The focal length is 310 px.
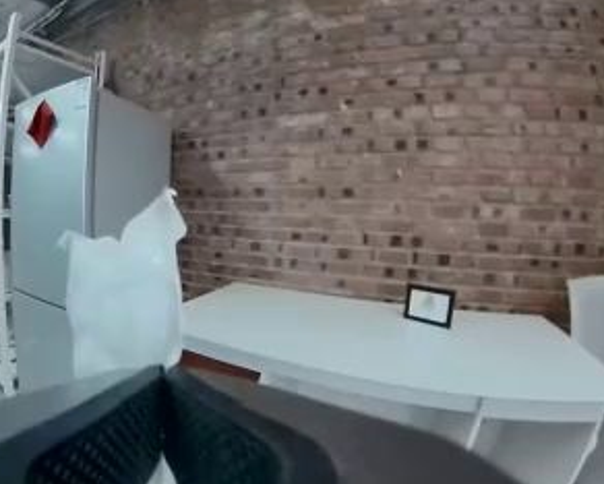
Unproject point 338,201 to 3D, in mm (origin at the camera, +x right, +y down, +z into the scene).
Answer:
(146, -157, 1289)

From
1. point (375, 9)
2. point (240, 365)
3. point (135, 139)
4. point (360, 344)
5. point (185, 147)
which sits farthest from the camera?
point (185, 147)

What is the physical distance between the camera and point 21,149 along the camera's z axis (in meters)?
0.859

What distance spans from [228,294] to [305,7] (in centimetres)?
129.8

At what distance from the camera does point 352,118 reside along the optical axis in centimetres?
125.3

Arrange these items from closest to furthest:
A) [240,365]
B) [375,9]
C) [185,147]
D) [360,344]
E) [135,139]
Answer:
[240,365] → [360,344] → [135,139] → [375,9] → [185,147]

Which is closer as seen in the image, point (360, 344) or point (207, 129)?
point (360, 344)

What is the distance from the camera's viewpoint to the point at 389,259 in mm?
1271

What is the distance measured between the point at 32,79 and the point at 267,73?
1409 mm

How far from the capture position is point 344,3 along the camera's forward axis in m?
1.210

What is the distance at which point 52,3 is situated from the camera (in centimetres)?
133.3

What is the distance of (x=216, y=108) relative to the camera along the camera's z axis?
1.354 m

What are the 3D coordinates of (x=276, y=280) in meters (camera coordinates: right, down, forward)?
(-0.105, 0.164, 1.361)

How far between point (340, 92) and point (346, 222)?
525 mm

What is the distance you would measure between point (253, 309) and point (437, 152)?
88.7cm

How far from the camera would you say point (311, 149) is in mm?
1293

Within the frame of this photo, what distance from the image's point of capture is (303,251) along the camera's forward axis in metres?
1.331

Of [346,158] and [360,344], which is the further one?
[346,158]

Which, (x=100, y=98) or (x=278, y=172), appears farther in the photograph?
(x=278, y=172)

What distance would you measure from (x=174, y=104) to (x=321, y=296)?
115.8cm

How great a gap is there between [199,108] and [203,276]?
0.824 m

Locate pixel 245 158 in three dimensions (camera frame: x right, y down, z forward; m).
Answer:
(-0.236, -0.372, 1.347)

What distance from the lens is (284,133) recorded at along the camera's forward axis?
1308mm
